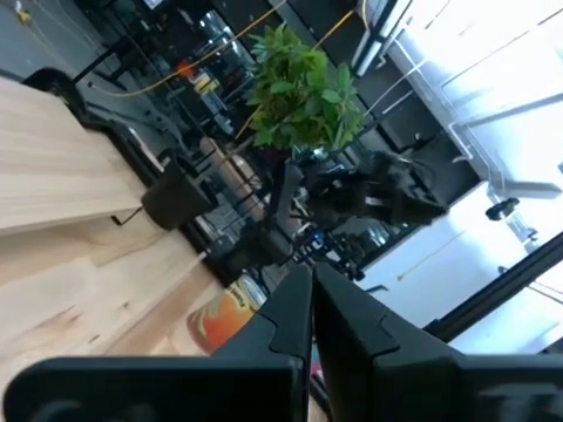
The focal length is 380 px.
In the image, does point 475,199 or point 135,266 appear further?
point 475,199

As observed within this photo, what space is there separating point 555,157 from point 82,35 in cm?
551.8

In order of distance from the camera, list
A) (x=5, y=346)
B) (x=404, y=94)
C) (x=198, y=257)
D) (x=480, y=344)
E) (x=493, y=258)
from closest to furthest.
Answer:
(x=5, y=346), (x=198, y=257), (x=480, y=344), (x=493, y=258), (x=404, y=94)

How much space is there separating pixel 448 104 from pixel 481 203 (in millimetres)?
1247

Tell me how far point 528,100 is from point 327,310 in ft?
14.39

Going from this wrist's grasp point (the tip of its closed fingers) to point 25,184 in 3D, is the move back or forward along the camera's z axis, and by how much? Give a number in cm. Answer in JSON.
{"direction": "forward", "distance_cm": 22.8}

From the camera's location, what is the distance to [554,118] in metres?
3.50

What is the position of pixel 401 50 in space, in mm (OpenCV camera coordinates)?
(1471, -1961, 4675)

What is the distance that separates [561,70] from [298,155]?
128.51 inches

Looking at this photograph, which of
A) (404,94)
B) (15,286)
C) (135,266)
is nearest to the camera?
(15,286)

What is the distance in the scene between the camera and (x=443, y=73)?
4386mm

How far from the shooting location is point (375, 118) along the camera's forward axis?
481.6 centimetres

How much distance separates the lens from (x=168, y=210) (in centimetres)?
66.4

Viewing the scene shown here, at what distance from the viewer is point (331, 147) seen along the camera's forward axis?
680mm

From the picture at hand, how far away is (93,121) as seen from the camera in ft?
2.23

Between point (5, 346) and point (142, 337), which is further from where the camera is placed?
point (142, 337)

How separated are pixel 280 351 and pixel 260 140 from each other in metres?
0.63

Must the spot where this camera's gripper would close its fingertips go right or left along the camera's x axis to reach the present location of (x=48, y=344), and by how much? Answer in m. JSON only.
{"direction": "left", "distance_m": 0.200}

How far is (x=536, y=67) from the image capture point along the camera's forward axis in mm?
3389

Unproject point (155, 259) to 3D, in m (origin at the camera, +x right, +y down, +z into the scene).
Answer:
(-0.192, 0.074, 0.573)

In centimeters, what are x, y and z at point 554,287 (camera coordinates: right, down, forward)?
(269.1, 75.9, 374.7)

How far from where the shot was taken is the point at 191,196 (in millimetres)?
659

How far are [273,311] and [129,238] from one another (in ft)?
1.71

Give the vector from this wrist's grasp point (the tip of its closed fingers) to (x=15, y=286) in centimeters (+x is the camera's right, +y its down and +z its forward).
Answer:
(-23.3, 4.4, 20.4)

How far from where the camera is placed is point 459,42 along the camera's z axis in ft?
13.07

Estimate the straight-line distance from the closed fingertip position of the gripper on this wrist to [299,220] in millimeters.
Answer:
714

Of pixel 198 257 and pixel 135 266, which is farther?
pixel 198 257
